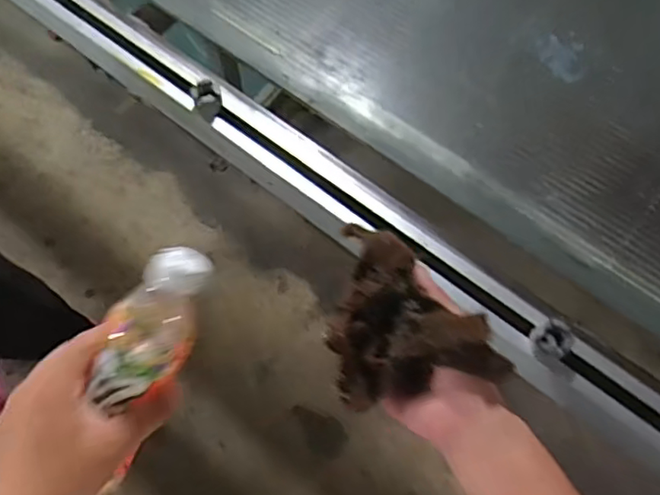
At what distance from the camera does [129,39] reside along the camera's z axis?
0.855m

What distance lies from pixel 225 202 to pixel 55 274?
20.66 inches

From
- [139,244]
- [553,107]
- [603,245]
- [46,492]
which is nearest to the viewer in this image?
[46,492]

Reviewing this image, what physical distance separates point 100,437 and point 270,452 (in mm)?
1167

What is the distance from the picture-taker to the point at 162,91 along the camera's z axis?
2.678 ft

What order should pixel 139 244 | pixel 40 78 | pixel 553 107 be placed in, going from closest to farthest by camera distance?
1. pixel 553 107
2. pixel 139 244
3. pixel 40 78

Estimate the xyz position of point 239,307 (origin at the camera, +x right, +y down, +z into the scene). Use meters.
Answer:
(-0.242, 0.159, 1.592)

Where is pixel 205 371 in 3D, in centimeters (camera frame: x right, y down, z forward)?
(-32.8, 32.5, 156.4)

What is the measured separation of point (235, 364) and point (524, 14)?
1076 millimetres

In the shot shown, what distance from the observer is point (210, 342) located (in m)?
1.576

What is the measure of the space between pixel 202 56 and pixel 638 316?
2.985 feet

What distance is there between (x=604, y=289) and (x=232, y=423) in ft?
3.455

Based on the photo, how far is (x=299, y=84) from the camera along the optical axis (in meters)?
0.845

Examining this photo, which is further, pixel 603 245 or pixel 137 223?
pixel 137 223

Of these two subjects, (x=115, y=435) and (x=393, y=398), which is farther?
(x=393, y=398)

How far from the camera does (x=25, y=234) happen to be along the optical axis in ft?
5.508

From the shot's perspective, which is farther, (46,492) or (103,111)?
(103,111)

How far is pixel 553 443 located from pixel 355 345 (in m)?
1.176

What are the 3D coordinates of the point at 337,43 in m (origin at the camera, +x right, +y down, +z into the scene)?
(0.010, -0.295, 0.877)

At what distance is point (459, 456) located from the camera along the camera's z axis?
1.500ft

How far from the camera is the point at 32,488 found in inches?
14.67

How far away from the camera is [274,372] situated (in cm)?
155.8

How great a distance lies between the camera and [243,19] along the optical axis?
89.1 cm
